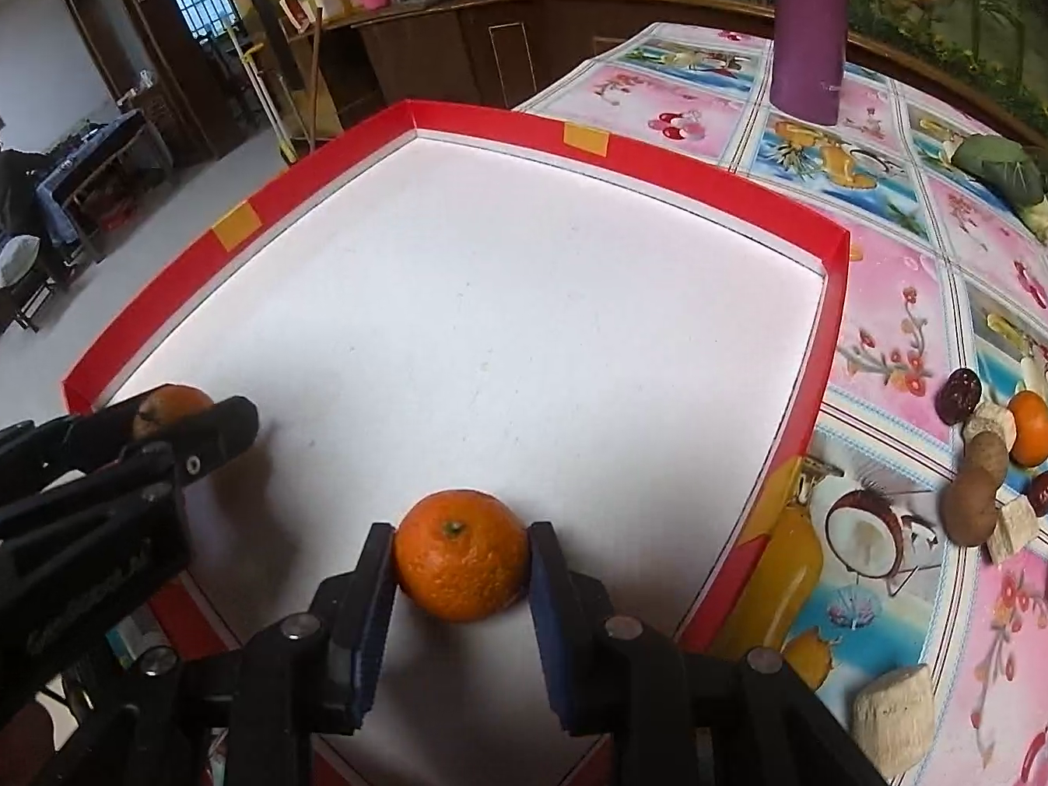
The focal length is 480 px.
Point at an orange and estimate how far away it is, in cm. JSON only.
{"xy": [460, 550], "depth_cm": 9.9}
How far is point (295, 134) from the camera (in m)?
1.873
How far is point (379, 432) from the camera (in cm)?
15.6
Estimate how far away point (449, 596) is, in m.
0.100
